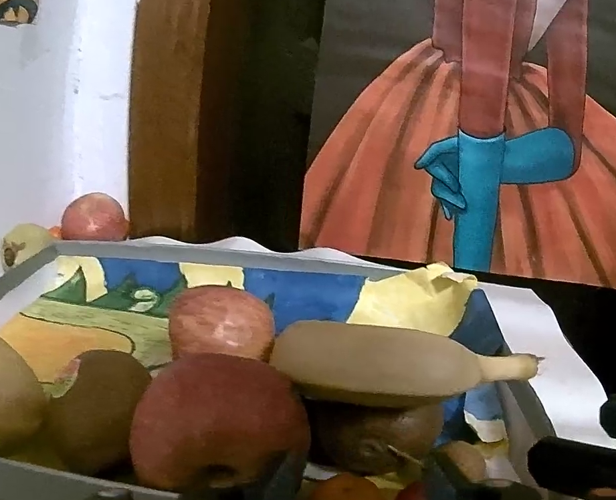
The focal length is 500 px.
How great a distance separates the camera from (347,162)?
0.718 meters

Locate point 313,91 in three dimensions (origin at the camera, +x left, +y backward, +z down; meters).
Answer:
(-0.004, -0.684, -0.227)

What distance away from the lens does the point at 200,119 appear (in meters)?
0.502

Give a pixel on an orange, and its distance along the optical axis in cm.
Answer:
(352, 492), 17.1 cm

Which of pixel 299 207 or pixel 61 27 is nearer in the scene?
pixel 61 27

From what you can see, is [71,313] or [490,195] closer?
[71,313]

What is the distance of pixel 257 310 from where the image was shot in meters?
0.243

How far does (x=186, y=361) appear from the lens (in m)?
0.176

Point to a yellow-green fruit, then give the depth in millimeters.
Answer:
(19,242), 380 millimeters

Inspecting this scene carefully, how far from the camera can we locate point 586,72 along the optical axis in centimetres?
64.6

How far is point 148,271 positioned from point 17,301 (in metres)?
0.113

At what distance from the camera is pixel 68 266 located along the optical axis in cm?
39.9

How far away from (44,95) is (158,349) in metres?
0.301

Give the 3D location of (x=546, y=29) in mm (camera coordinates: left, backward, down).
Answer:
(-340, -631, -348)

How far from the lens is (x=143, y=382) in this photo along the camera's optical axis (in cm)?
20.7

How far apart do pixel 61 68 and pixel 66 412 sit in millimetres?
397

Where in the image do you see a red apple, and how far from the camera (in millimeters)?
(92, 216), 443 millimeters

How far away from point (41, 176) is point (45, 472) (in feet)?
1.203

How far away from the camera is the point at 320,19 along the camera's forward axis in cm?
65.0

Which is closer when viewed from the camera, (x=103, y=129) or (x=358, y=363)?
(x=358, y=363)
